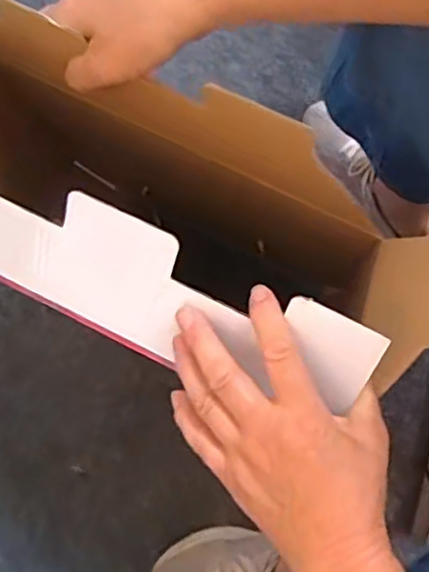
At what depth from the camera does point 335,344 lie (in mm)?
353

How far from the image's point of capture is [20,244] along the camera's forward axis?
0.410m

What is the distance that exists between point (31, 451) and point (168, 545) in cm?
19.5

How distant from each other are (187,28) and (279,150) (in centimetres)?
8.8

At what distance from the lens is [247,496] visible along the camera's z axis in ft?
1.181

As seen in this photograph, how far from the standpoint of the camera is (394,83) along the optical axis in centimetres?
40.4

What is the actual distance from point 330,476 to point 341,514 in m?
0.019

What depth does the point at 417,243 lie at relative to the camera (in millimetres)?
384

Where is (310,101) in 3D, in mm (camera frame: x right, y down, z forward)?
(126, -241, 812)

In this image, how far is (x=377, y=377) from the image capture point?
37.9 cm

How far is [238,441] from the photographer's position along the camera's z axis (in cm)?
36.2

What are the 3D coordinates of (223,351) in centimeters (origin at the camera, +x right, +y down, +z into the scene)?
(0.6, 3.6, 36.6)

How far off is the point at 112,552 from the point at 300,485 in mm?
507

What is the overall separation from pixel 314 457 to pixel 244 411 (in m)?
0.046

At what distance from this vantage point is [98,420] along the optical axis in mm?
766

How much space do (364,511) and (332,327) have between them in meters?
0.097

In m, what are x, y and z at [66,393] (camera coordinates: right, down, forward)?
(-0.166, 0.122, 0.776)

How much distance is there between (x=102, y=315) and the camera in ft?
1.387
